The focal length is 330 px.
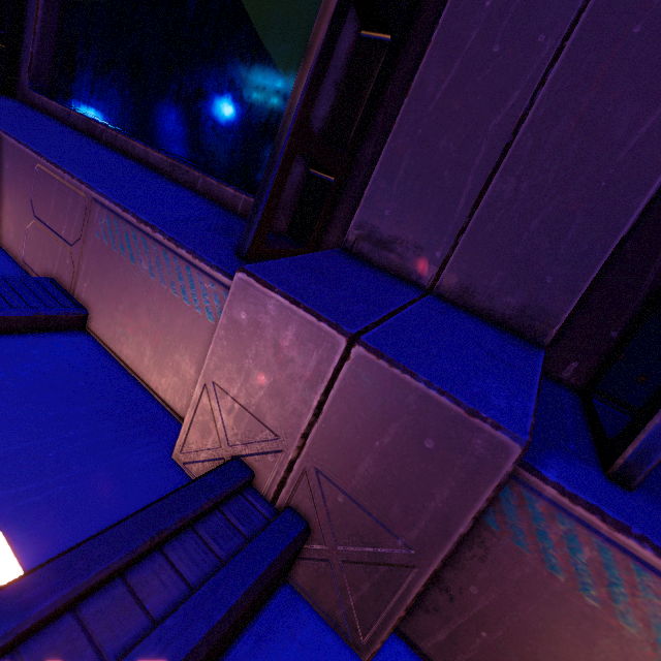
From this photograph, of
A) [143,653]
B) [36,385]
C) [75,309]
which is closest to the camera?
[143,653]

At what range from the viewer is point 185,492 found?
859 millimetres

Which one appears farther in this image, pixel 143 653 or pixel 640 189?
pixel 640 189

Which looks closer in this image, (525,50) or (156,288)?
(525,50)

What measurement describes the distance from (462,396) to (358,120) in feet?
4.09

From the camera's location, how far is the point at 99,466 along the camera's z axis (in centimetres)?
106

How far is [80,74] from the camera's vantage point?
9.20ft

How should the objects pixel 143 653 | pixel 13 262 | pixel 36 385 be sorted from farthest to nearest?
pixel 13 262
pixel 36 385
pixel 143 653

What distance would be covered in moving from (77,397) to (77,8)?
3.47 meters

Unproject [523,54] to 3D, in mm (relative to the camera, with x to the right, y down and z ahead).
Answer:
(626, -898, 1074)

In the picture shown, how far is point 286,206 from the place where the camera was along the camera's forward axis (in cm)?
169

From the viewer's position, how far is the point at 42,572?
1.97 feet

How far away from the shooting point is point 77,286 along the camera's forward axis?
1694mm

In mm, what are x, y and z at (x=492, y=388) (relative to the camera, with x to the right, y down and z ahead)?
(391, 141, 799)

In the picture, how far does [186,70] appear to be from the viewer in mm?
2207

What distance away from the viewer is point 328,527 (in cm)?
90

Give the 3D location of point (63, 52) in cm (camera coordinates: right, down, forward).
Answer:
(-234, -244, 290)

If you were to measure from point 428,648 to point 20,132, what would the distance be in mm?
3269

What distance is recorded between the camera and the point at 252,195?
73.8 inches

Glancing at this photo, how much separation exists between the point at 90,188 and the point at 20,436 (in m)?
1.17

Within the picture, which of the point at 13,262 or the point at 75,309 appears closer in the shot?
the point at 75,309

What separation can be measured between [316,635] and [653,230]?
156 centimetres

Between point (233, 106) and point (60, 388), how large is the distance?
183 cm
